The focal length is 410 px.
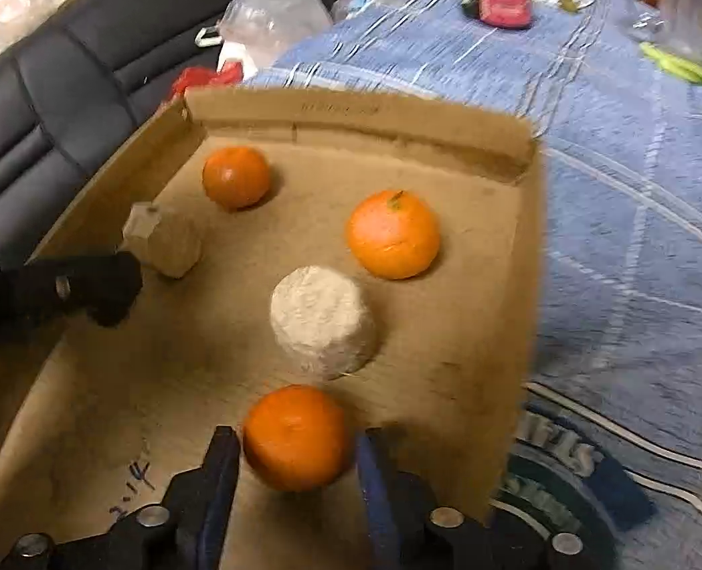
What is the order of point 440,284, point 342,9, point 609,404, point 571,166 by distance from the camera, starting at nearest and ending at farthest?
point 609,404, point 440,284, point 571,166, point 342,9

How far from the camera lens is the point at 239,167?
0.608ft

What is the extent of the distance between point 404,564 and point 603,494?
0.097 meters

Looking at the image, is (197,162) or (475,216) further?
(197,162)

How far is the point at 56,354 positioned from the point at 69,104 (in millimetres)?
863

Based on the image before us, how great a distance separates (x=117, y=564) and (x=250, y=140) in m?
0.231

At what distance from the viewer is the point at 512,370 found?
0.116 meters

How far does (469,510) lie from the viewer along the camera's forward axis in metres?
0.096

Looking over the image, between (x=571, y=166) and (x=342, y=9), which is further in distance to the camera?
(x=342, y=9)

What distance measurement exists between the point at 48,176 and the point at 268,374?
93.1cm

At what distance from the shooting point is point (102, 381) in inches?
6.03

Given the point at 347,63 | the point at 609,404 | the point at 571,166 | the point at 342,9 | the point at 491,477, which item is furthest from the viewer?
the point at 342,9

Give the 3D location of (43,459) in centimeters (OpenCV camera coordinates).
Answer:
(-13.6, 7.6, 13.3)

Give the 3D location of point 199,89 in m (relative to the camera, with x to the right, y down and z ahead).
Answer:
(-0.086, -0.121, 0.217)

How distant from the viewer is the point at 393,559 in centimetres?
6.6

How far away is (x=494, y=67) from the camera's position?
0.266 metres

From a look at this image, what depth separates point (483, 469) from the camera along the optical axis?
103 mm

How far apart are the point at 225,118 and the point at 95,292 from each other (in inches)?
6.13

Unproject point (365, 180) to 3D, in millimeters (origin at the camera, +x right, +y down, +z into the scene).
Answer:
(8, -53, 204)

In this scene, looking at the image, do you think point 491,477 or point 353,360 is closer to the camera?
point 491,477

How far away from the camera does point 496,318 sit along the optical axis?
0.155 m

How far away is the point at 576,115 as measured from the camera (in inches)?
8.58

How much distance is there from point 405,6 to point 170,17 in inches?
28.89
